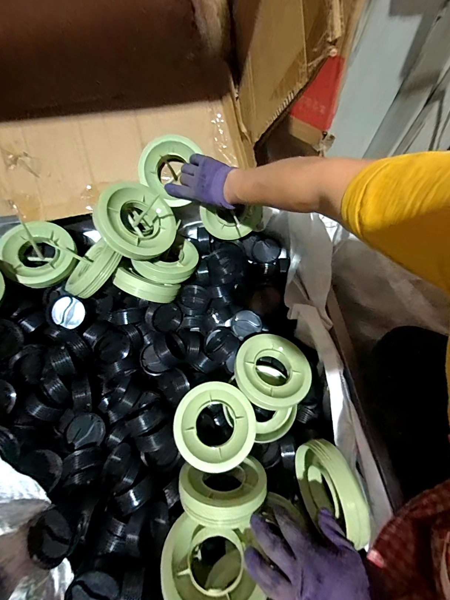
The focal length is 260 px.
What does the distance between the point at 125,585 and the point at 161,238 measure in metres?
0.53

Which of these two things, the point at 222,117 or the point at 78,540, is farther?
the point at 222,117

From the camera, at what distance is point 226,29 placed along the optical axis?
476 mm

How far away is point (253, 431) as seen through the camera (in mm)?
440

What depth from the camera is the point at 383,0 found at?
13.04 inches

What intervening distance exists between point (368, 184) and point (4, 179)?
0.64 metres

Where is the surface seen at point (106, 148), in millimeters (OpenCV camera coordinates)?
(-241, -309, 537)

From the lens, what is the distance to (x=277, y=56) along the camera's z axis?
13.74 inches

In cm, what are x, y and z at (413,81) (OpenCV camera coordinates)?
(29.7, -34.4, 41.6)

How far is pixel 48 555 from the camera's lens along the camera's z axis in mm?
367

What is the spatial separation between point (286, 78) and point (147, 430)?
0.54 meters

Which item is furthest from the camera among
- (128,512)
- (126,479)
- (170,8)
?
(170,8)

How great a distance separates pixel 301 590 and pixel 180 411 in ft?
0.86

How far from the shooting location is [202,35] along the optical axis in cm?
50.5

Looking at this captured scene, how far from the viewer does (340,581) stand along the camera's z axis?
301mm

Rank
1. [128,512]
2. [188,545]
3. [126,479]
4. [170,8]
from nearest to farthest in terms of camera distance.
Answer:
[188,545] → [128,512] → [126,479] → [170,8]

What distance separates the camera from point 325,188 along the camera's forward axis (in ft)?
0.98

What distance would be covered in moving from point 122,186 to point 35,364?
13.91 inches

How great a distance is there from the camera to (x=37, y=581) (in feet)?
1.14

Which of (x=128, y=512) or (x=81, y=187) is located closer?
(x=128, y=512)

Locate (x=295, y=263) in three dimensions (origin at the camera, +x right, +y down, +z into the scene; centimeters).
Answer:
(14.3, -7.4, 53.9)

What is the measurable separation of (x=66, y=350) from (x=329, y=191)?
18.69 inches

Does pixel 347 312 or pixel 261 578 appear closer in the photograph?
pixel 261 578
